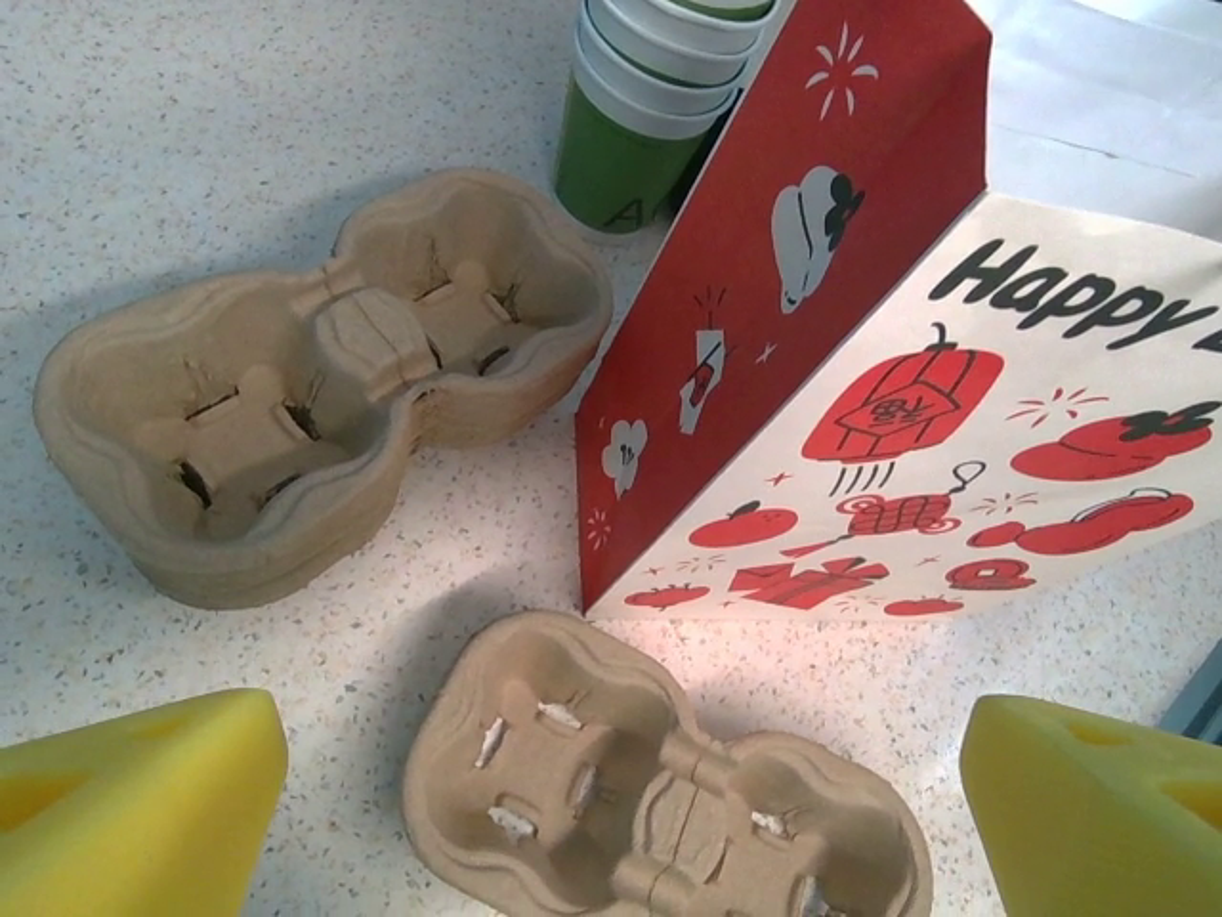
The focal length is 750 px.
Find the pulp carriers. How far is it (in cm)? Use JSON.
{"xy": [306, 383], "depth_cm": 28.6}
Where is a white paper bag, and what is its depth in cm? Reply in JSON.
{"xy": [1070, 440], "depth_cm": 21.0}
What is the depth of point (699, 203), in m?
0.243
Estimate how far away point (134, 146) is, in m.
0.388
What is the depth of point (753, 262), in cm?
20.6
